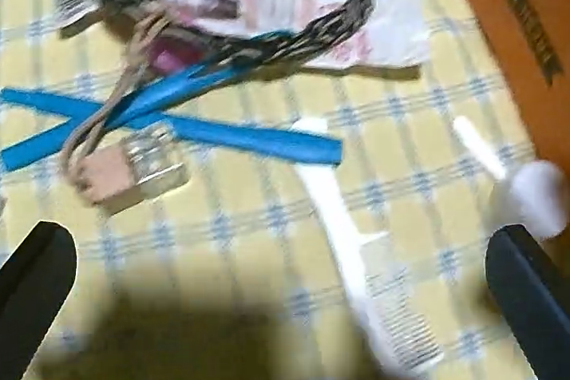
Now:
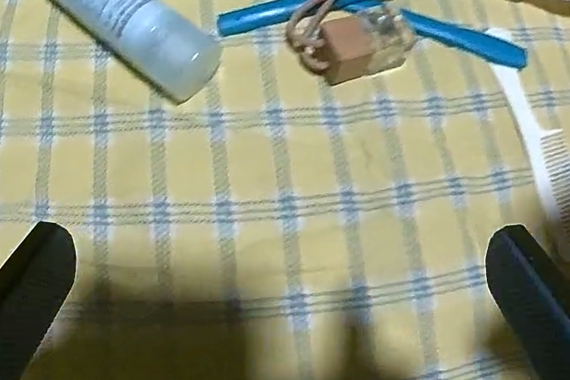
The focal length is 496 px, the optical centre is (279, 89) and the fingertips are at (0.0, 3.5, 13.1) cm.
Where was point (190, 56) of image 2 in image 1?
out of view
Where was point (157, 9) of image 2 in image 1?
out of view
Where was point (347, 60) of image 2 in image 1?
[110, 195]
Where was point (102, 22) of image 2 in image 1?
out of view
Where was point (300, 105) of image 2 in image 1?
[78, 241]
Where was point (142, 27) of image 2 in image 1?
out of view
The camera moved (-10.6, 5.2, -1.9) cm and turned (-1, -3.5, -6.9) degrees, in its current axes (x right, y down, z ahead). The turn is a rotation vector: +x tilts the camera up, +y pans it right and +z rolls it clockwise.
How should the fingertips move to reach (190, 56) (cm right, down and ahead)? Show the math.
Match in image 1: out of view, so can't triangulate
Depth by eye ≈ 22.7 cm
Right of the camera = (x - centre x) × depth / focal length = (190 - 279) × 22.7 / 496 = -4.1 cm
Down from the camera = (y - centre y) × depth / focal length = (56 - 89) × 22.7 / 496 = -1.5 cm
Offset = (right, down, depth) - fingertips = (-4.1, -1.5, 22.7) - (0.0, 3.5, 13.1) = (-4.1, -5.0, 9.6) cm
Between the fingers? no
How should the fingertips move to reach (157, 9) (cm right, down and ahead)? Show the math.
Match in image 1: out of view, so can't triangulate
Depth by eye ≈ 23.3 cm
Right of the camera ≈ -5.9 cm
Down from the camera ≈ -3.9 cm
Offset = (right, down, depth) - fingertips = (-5.9, -3.9, 23.3) - (0.0, 3.5, 13.1) = (-5.9, -7.4, 10.2) cm
Between the fingers? no
